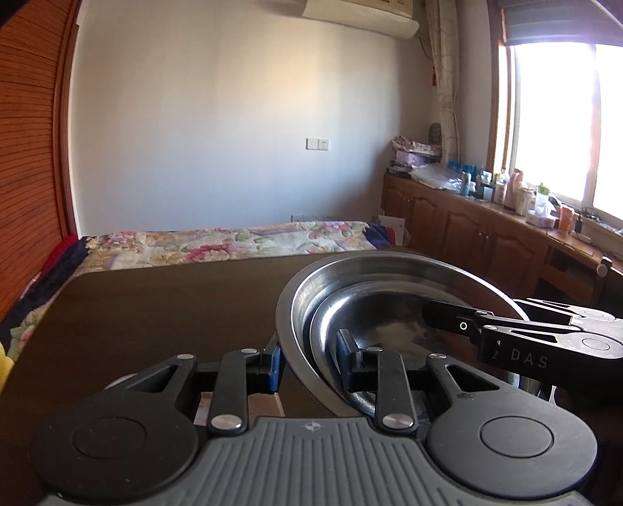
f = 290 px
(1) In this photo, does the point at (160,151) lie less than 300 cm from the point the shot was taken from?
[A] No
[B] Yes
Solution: B
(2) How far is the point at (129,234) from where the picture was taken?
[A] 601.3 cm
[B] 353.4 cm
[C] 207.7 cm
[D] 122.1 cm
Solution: D
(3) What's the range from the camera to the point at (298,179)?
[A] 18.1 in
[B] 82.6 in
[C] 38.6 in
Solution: B
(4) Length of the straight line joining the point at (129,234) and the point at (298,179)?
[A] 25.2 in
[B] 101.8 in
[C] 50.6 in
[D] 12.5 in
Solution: C
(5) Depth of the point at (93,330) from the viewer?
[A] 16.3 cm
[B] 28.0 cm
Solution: B
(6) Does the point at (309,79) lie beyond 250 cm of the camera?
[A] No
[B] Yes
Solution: A
